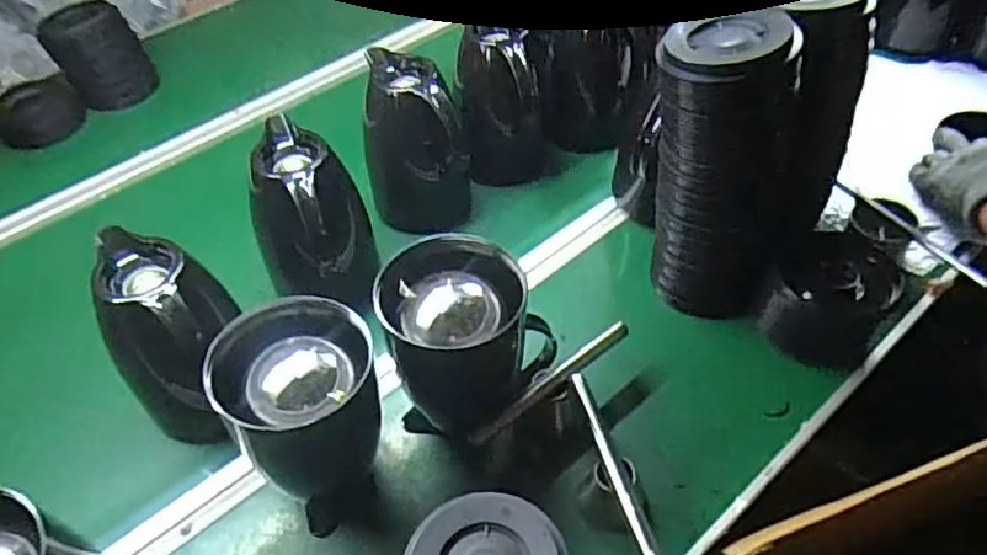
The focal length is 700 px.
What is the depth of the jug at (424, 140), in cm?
86.4
